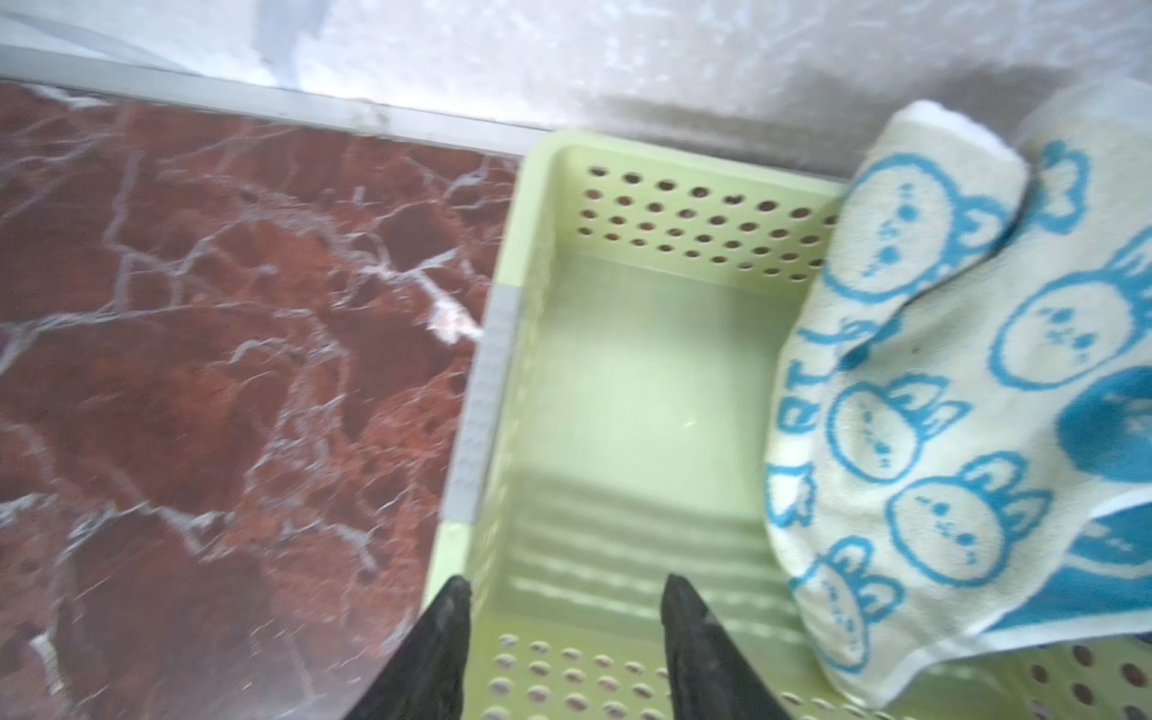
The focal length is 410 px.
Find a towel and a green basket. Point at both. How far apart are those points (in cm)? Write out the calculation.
Towel: pixel (957, 468), depth ≈ 18.8 cm
Green basket: pixel (662, 253), depth ≈ 22.2 cm
Gap across the image ≈ 16.4 cm
Depth gap = 22.2 - 18.8 = 3.4 cm
Total distance = √(gap across the image² + depth gap²) = √(16.4² + 3.4²) = 16.7 cm
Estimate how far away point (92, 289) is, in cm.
22.6
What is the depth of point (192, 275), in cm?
23.1
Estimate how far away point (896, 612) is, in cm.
19.4
